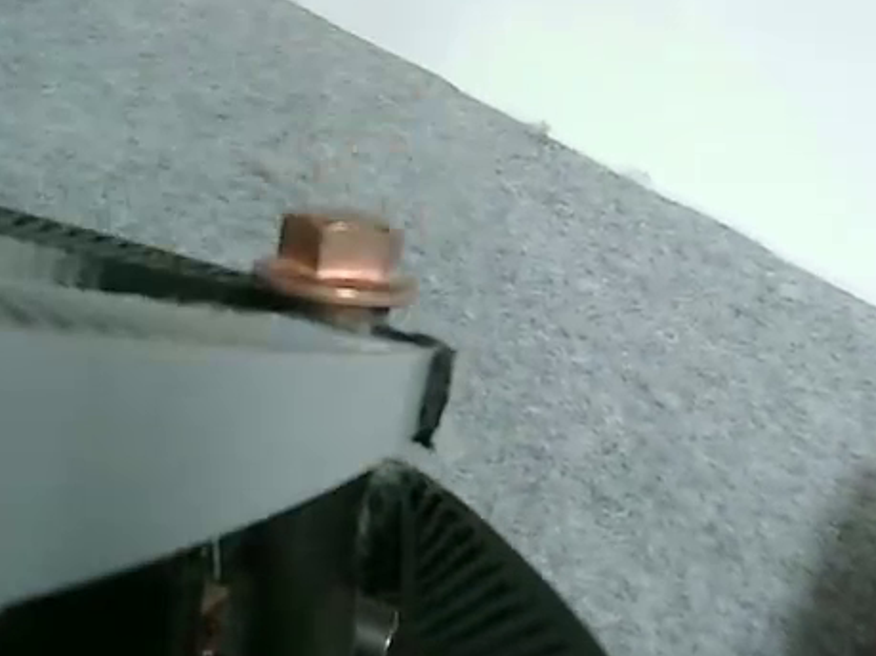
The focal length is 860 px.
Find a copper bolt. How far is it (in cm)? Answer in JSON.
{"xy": [334, 258], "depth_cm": 9.6}
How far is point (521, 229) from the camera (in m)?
0.406
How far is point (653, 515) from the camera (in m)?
0.280
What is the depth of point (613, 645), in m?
0.238
